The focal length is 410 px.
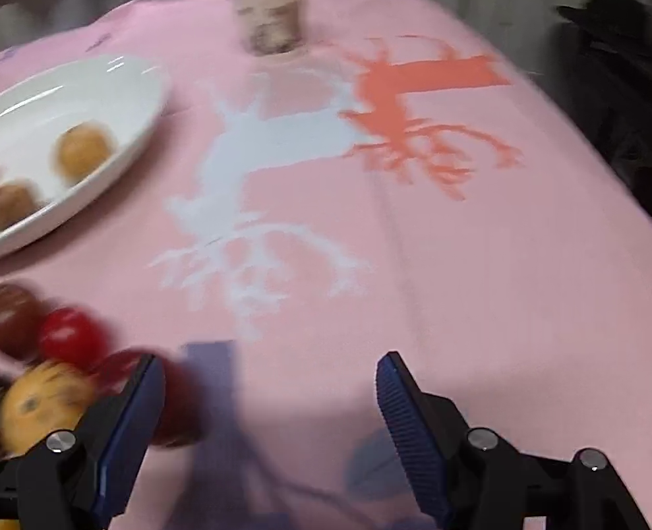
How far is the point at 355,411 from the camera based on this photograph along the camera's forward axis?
5.94 inches

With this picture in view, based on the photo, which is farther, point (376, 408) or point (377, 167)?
point (377, 167)

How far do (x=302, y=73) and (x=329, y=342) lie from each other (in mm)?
237

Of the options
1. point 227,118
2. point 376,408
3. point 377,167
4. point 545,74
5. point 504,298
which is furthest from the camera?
point 545,74

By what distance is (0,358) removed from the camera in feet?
0.513

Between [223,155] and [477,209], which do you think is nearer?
[477,209]

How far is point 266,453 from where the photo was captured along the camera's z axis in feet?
0.464

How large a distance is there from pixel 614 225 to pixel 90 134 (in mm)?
327

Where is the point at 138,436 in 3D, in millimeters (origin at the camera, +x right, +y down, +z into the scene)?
(-45, 43, 86)

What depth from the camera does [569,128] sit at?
0.884ft

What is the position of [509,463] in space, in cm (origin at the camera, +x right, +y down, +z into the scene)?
(3.8, 4.0, 6.9)

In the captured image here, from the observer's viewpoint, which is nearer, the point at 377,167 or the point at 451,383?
the point at 451,383

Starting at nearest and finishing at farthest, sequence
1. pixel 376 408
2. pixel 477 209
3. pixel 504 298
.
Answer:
1. pixel 376 408
2. pixel 504 298
3. pixel 477 209

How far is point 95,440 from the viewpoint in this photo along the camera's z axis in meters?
0.071

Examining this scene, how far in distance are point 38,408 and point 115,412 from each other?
72 millimetres

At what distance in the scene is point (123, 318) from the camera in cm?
17.6

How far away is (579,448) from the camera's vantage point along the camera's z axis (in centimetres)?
13.4

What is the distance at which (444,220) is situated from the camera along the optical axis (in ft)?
0.671

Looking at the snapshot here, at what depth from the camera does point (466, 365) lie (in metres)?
0.159

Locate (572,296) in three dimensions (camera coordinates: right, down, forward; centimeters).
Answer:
(12.4, 1.6, 17.5)

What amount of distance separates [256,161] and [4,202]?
0.156m

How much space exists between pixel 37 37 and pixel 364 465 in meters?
1.199
